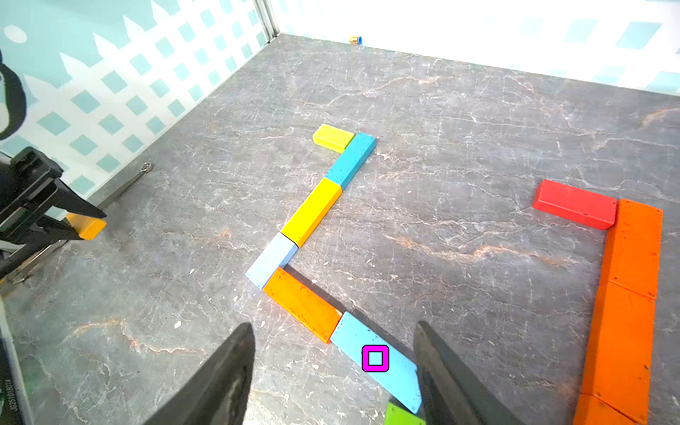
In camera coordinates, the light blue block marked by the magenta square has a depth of 21 centimeters.
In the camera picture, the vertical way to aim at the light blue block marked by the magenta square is down.
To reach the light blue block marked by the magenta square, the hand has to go right.
